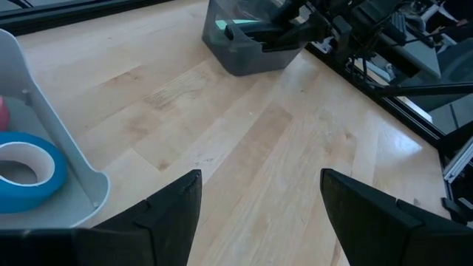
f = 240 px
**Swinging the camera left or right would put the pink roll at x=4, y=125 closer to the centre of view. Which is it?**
left

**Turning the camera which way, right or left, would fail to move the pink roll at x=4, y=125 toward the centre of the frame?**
right

